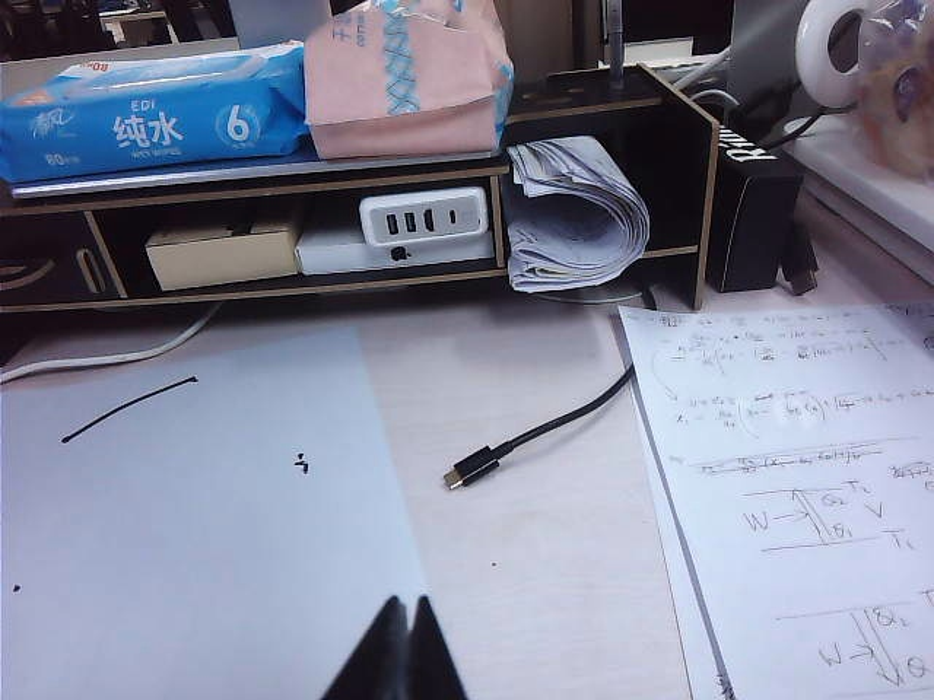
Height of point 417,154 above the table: 4.7 in
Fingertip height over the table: 5.5 in
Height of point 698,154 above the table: 3.8 in
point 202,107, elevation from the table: 6.0 in
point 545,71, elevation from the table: 4.6 in
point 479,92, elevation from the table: 5.9 in
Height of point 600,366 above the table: 0.0 in
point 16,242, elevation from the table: 3.4 in
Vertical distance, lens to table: 8.7 in
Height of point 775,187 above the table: 2.9 in
